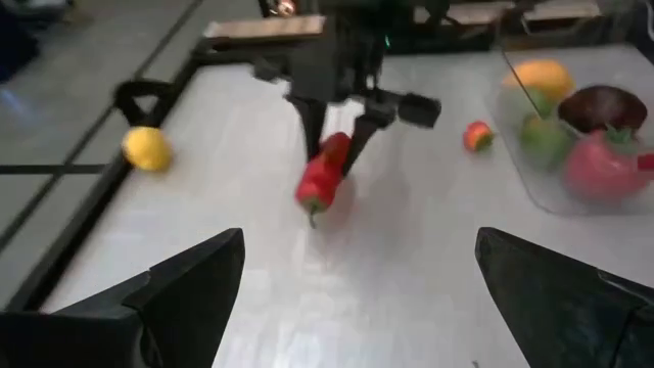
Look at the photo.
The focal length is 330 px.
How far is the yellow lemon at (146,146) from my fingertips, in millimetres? 395 millimetres
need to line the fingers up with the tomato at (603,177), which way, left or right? Right
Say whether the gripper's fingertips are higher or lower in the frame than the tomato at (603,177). Lower
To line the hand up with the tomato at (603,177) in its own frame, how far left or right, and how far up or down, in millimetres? 252 millimetres right and 43 millimetres down
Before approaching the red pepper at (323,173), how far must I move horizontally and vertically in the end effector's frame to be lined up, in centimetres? 1.8 centimetres left and 4.5 centimetres down
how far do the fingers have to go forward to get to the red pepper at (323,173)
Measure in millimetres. 221 millimetres
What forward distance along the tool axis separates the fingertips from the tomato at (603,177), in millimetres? 204 millimetres
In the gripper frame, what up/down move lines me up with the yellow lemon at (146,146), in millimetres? 38 millimetres down
